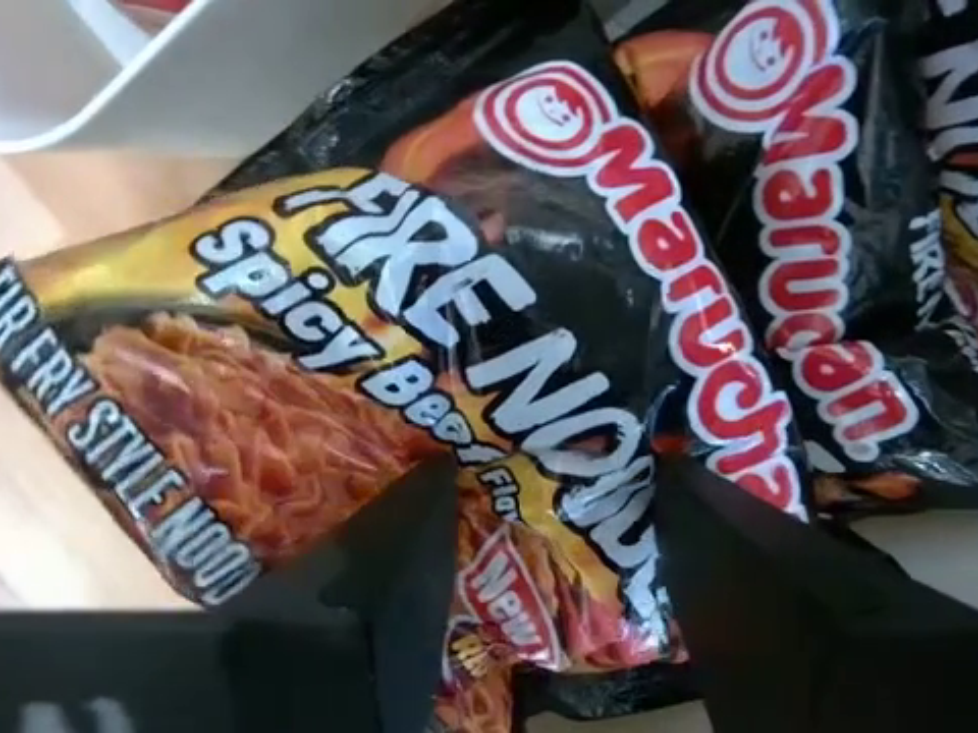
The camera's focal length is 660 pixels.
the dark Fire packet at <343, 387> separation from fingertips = 1.6 in
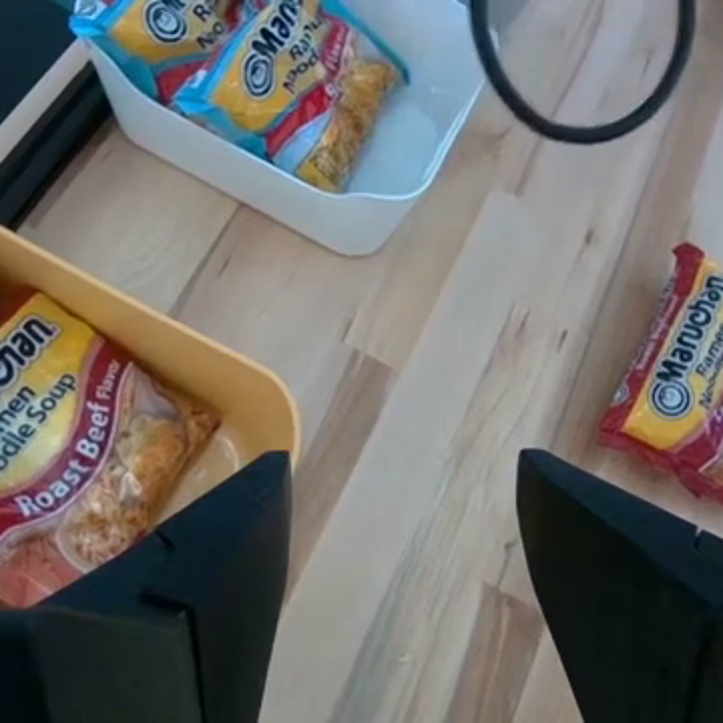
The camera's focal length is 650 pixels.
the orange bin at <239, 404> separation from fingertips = 8.4 in
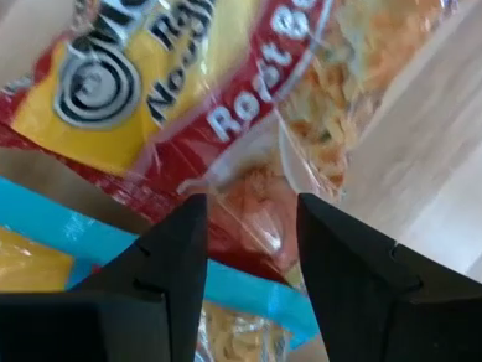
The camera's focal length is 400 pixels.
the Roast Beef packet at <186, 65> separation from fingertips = 1.7 in
